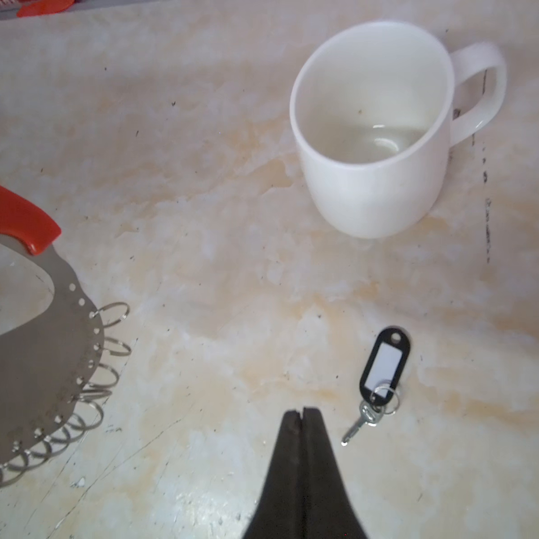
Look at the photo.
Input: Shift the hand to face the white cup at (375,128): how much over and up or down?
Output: right: 5.3cm, then up: 7.2cm
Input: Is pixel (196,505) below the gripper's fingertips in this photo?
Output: yes
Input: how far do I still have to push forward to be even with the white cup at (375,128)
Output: 16.1cm
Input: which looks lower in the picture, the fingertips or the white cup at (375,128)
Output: the fingertips
